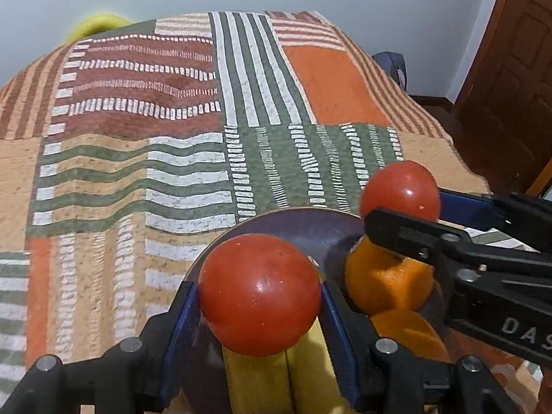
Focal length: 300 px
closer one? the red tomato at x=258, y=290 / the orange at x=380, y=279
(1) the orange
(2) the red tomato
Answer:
(2)
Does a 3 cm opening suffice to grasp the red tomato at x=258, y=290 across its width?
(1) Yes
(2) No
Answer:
(2)
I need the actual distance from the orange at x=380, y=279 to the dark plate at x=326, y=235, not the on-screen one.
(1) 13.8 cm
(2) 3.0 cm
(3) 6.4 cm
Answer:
(3)
